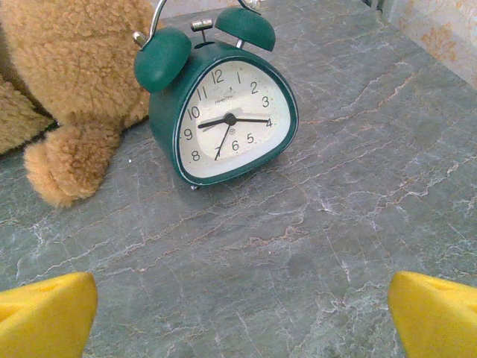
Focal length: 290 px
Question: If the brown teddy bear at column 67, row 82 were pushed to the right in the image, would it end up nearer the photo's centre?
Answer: yes

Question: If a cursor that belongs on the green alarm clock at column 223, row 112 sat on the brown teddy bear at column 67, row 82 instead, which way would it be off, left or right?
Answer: left

